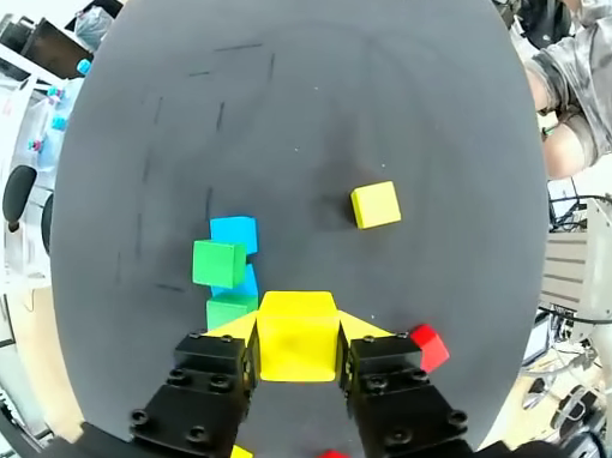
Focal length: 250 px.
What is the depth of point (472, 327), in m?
0.192
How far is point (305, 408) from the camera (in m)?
0.206
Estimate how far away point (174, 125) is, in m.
0.236
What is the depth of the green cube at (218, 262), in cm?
17.2
